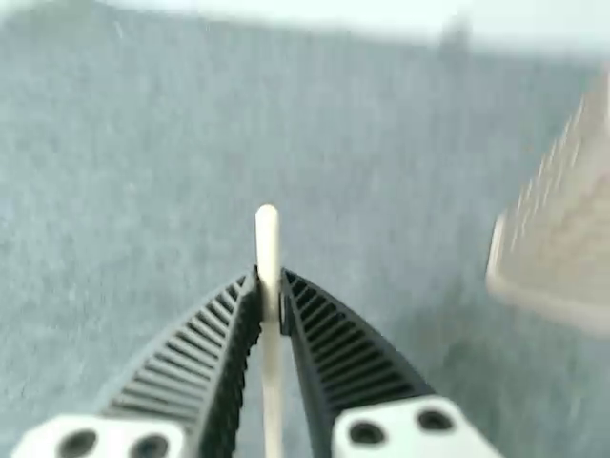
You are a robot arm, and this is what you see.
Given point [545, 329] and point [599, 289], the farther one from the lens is point [545, 329].
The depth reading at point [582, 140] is 9 in.
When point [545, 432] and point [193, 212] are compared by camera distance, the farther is point [193, 212].
